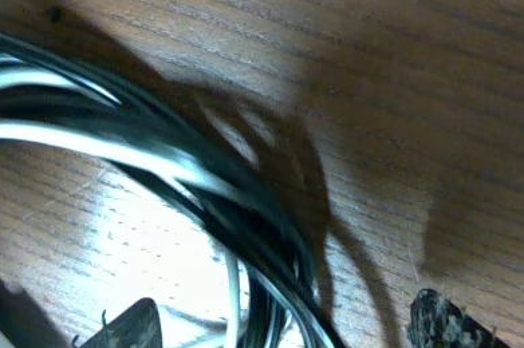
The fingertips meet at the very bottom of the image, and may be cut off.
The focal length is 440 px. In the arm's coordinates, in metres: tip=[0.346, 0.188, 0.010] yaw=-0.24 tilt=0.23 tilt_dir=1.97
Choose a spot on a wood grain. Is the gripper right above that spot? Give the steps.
Wood grain: pixel (454, 90)
Spot straight below the gripper: (282, 316)
Error right in the picture ≈ 0.036 m
Error up in the picture ≈ 0.054 m
Picture right, in the arm's axes = (cos(yaw), sin(yaw)) = (cos(-0.24), sin(-0.24)) = (0.971, -0.238)
Picture up, in the arm's axes = (-sin(yaw), cos(yaw)) = (0.238, 0.971)
Move = error right × picture right + error up × picture up = 0.036 × (0.971, -0.238) + 0.054 × (0.238, 0.971) = (0.048, 0.044) m
New position = tip + move = (0.346, 0.188) + (0.048, 0.044) = (0.394, 0.232) m
Length of the move = √(0.048² + 0.044²) = 0.065 m
Lined up (within 0.02 m)? 0.065 ≥ 0.02, so no
